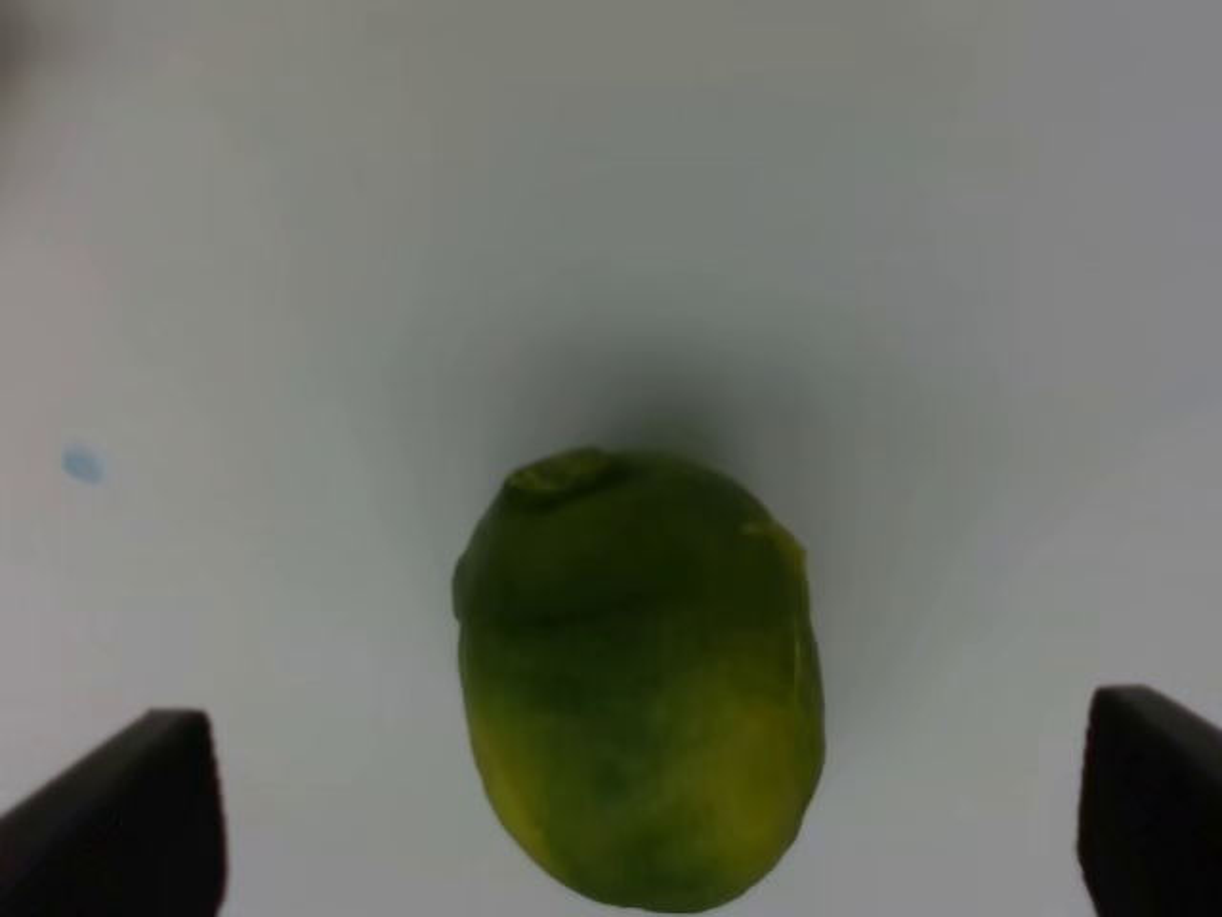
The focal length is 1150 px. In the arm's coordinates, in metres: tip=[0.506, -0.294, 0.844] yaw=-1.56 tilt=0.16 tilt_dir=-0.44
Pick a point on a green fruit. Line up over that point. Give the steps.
Green fruit: at (638, 660)
Where the gripper would land: (612, 572)
Offset right in the image ≈ 0.003 m
Offset up in the image ≈ -0.012 m
Image right, in the arm's axes = (cos(yaw), sin(yaw)) = (cos(-1.56), sin(-1.56)) = (0.011, -1.000)
Image up, in the arm's axes = (-sin(yaw), cos(yaw)) = (1.000, 0.011)
Move = offset right × image right + offset up × image up = 0.003 × (0.011, -1.000) + (-0.012) × (1.000, 0.011) = (-0.012, -0.003) m
Goal = tip + move = (0.506, -0.294) + (-0.012, -0.003) = (0.494, -0.297) m
Distance to move = √((-0.012)² + (-0.003)²) = 0.012 m
Lined up before the move (within 0.02 m)? 0.012 < 0.02, so yes
